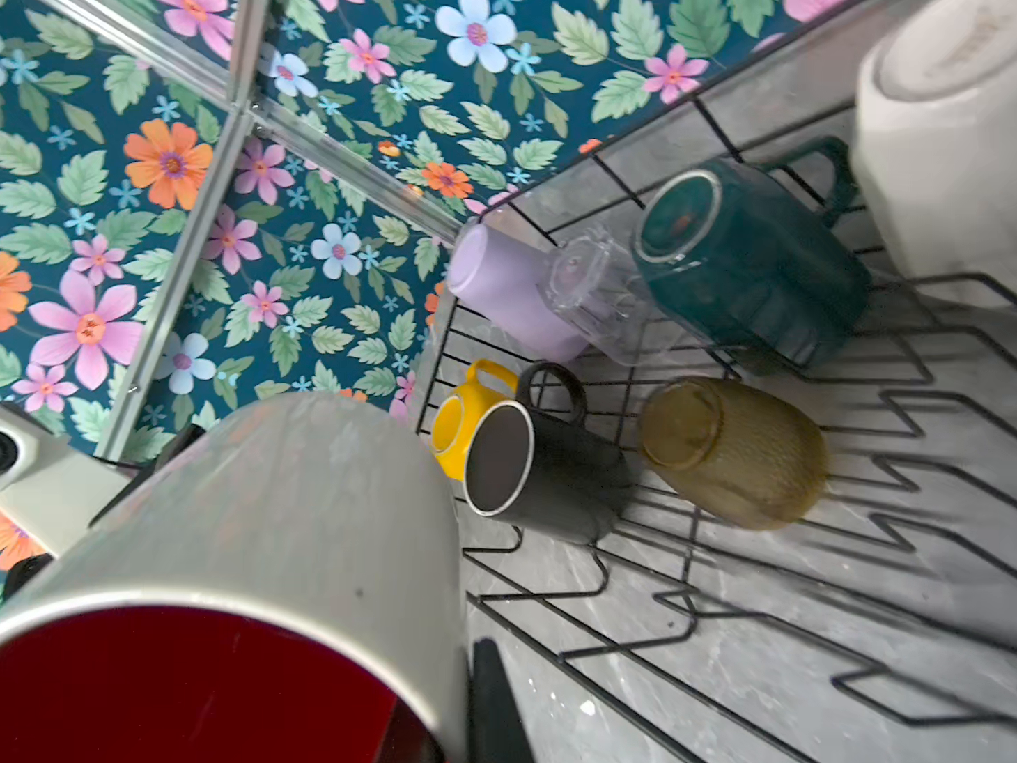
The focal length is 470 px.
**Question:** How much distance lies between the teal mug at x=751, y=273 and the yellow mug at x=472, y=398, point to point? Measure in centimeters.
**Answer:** Somewhere around 21.5cm.

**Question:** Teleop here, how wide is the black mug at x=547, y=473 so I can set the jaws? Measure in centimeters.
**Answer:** roughly 11.8cm

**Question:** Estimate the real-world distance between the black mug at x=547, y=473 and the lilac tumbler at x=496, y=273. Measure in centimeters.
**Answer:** It's about 16.5cm.

